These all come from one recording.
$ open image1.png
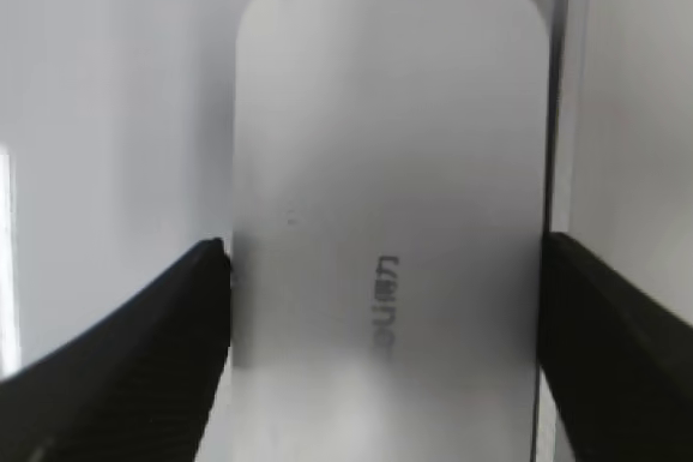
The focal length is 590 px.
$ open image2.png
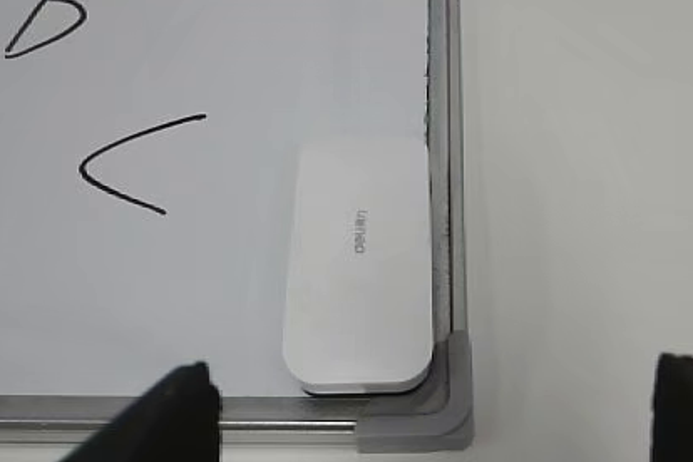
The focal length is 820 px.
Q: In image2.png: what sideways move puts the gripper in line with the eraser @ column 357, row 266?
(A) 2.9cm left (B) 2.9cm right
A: (A)
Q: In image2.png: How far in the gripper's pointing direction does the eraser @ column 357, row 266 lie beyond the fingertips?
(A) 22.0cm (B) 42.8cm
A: (A)
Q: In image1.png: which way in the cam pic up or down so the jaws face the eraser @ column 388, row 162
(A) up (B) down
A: (A)
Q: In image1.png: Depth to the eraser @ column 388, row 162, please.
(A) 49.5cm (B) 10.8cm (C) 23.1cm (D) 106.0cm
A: (B)
